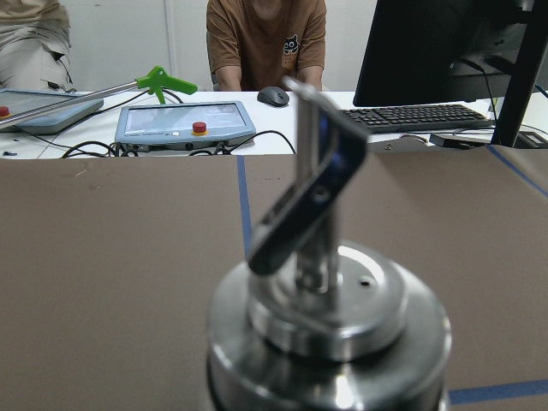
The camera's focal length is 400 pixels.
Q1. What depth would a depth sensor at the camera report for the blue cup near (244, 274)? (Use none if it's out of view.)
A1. none

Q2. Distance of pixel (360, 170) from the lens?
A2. 56.3 centimeters

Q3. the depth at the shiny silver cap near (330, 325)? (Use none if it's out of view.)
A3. 16.5 centimeters

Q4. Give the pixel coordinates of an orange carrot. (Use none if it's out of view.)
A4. none

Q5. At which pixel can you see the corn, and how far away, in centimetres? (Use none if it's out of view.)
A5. none

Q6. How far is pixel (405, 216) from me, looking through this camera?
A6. 46.7 centimeters

